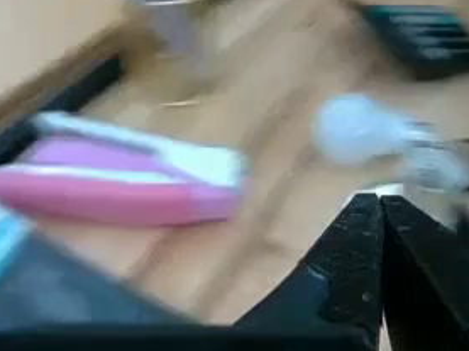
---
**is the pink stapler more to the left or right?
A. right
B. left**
B. left

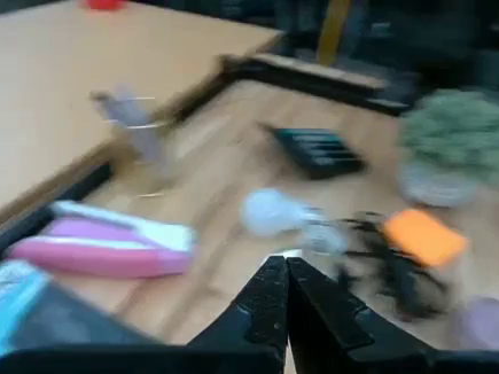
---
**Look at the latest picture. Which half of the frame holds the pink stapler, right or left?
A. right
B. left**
B. left

